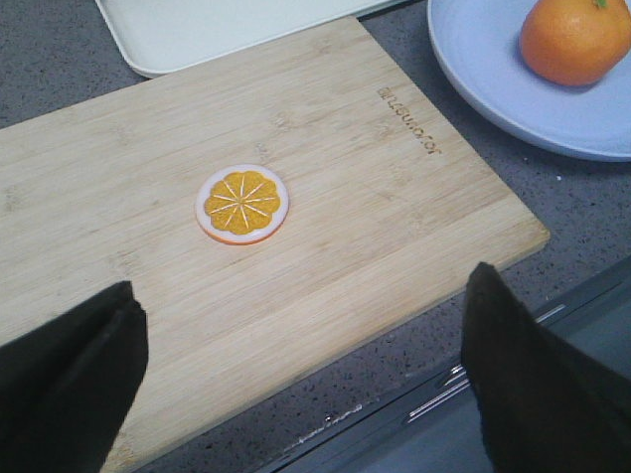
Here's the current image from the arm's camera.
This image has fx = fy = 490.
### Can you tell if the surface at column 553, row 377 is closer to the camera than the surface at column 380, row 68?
yep

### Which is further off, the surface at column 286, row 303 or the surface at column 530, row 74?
surface at column 530, row 74

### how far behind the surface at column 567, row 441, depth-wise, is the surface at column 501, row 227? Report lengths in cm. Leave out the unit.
23.0

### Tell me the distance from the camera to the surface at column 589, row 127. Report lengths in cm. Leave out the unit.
35.1

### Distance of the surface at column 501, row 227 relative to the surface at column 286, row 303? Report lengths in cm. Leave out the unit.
14.2

